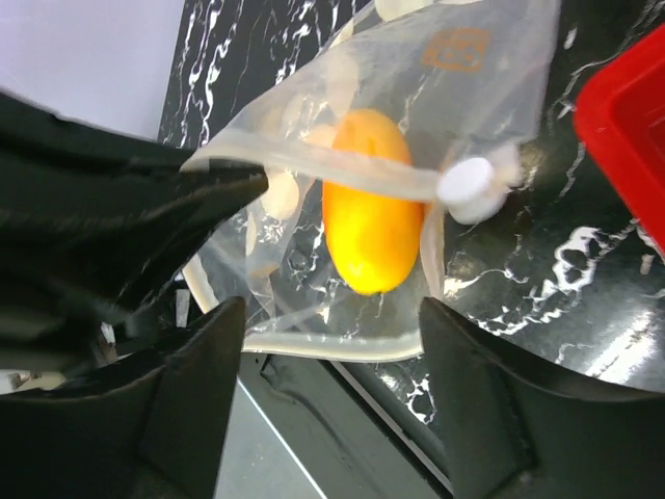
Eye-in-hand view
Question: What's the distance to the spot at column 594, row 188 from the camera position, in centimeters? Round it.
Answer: 24 cm.

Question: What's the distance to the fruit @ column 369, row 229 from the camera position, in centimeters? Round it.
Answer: 21 cm.

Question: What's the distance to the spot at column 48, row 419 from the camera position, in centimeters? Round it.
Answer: 5 cm.

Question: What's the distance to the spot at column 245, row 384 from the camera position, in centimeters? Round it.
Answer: 50 cm.

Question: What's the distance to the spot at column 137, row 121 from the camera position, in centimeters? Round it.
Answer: 61 cm.

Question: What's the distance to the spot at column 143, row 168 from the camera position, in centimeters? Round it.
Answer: 13 cm.

